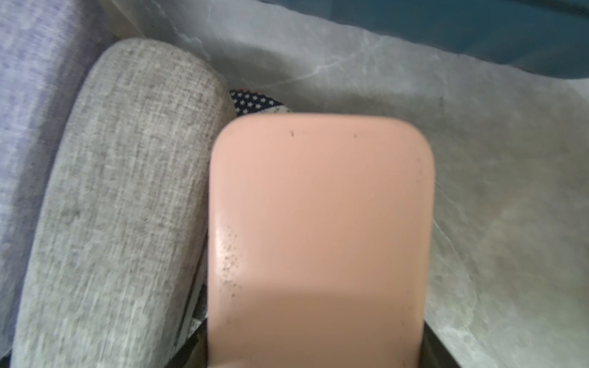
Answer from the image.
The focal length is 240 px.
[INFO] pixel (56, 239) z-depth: 78 mm
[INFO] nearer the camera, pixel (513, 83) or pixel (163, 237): pixel (163, 237)
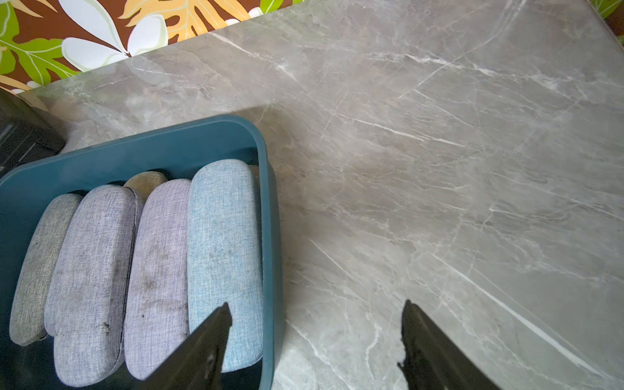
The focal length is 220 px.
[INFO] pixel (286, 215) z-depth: 252 mm
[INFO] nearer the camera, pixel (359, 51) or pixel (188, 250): pixel (188, 250)
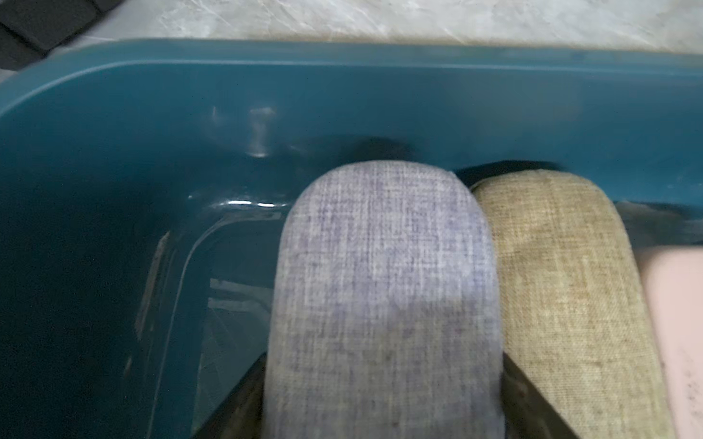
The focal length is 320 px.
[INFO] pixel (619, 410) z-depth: 91 mm
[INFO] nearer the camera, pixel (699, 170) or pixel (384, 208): pixel (384, 208)
